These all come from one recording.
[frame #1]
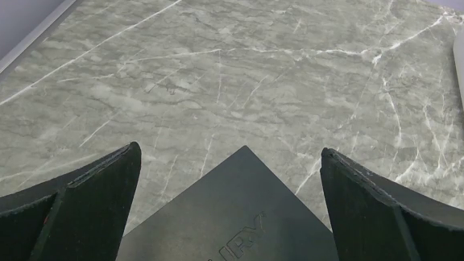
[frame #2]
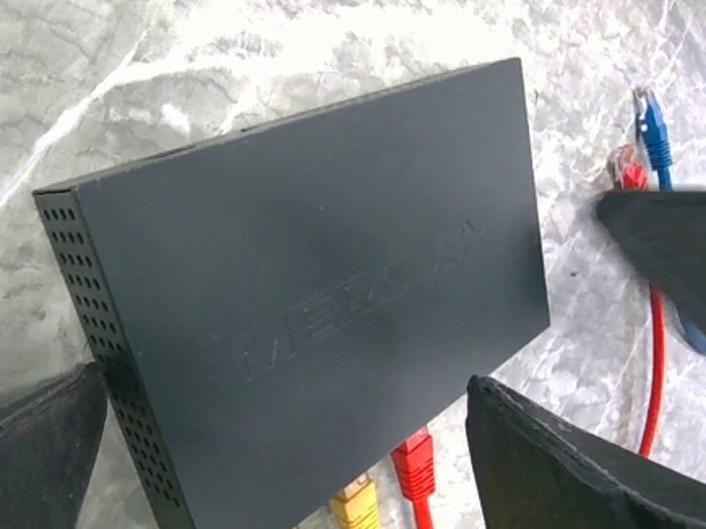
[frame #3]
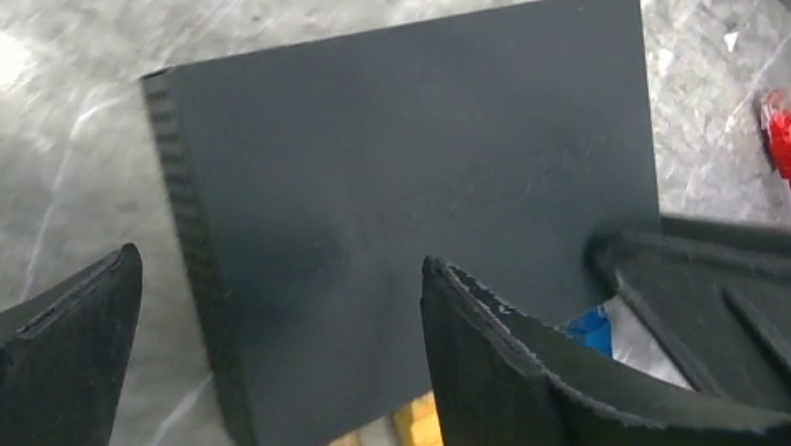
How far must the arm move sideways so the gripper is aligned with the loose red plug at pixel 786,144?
22.6 cm to the right

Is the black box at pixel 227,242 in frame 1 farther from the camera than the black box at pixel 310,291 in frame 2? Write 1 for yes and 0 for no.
1

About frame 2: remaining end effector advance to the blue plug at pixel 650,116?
around 20.2 cm

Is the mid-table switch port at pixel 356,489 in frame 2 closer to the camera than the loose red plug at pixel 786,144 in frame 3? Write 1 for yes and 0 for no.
1

